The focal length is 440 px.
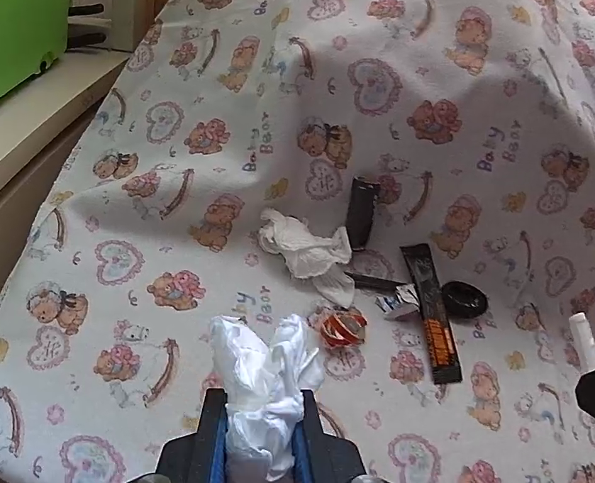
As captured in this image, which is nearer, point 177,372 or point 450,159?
point 177,372

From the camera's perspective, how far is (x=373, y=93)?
25.4cm

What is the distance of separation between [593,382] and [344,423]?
13.0cm

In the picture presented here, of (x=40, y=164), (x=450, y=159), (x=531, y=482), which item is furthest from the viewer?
(x=40, y=164)

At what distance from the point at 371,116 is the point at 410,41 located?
5.7 cm

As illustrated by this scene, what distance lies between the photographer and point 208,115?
299mm

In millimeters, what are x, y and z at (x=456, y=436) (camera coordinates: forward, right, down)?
(223, 95, 110)

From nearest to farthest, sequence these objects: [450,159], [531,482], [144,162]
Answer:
1. [531,482]
2. [450,159]
3. [144,162]

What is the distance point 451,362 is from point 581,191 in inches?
6.00

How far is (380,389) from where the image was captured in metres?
0.235

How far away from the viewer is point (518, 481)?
0.681ft

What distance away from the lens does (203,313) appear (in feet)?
0.803

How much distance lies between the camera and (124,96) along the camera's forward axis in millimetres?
324

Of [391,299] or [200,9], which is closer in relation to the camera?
[391,299]

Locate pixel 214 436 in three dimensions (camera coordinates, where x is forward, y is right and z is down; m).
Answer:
(0.086, -0.017, 0.042)

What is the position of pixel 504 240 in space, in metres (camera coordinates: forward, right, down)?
(0.285, 0.147, -0.004)

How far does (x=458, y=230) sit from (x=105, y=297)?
23.5 centimetres

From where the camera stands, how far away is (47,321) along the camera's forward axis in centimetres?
21.3

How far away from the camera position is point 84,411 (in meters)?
0.185

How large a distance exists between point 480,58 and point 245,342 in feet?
0.757

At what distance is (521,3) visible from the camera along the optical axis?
23.1 centimetres

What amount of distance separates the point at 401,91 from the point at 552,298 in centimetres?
20.6

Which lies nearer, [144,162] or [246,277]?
[246,277]
